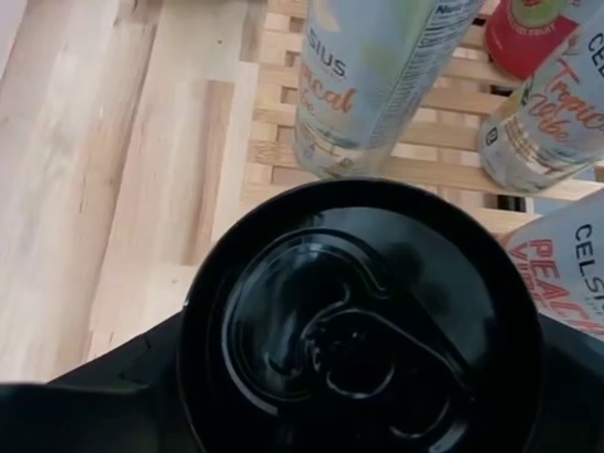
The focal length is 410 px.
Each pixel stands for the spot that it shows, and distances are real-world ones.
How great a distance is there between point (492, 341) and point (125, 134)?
1.359 ft

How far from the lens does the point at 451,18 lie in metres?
0.116

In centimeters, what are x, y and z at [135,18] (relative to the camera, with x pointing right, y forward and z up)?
(-18.3, 45.1, 22.9)

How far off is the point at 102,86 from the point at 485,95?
369 millimetres

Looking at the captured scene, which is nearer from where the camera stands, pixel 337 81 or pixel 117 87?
pixel 337 81

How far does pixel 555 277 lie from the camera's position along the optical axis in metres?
0.143

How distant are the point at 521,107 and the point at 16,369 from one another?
0.420 metres

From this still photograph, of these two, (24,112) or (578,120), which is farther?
(24,112)

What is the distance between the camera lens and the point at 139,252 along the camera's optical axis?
0.381m

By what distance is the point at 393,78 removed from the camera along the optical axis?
140mm

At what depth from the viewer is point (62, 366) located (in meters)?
0.348

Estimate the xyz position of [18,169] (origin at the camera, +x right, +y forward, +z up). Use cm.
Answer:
(-27.1, 39.4, 5.5)

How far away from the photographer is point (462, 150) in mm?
249

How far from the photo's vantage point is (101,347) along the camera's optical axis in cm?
35.5

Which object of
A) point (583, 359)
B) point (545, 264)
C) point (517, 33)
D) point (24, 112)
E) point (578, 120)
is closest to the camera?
point (583, 359)

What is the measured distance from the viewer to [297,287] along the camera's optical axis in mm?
79

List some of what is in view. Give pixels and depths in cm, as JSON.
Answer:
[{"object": "tall black-topped white can", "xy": [359, 320], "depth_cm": 7.4}]

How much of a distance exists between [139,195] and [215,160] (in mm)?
81
